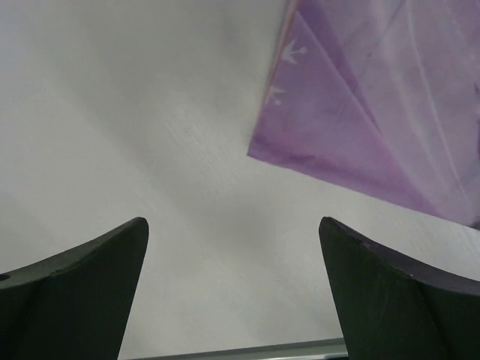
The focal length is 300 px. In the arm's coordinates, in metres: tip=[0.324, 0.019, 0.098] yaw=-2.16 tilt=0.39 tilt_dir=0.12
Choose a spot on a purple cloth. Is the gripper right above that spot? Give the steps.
Purple cloth: pixel (370, 112)
Where the gripper would land: (261, 155)
Gap right in the picture ≈ 0.065 m
Gap up in the picture ≈ 0.039 m
Picture right, in the arm's axes = (cos(yaw), sin(yaw)) = (cos(-2.16), sin(-2.16)) = (-0.556, -0.831)
Picture up, in the arm's axes = (-sin(yaw), cos(yaw)) = (0.831, -0.556)
Move = gap right * picture right + gap up * picture up = 0.065 * (-0.556, -0.831) + 0.039 * (0.831, -0.556) = (-0.004, -0.076) m
Goal = tip + move = (0.324, 0.019) + (-0.004, -0.076) = (0.320, -0.057) m
Length of the move = sqrt((-0.004)^2 + (-0.076)^2) = 0.076 m
Lined up (within 0.02 m)? 0.076 >= 0.02, so no
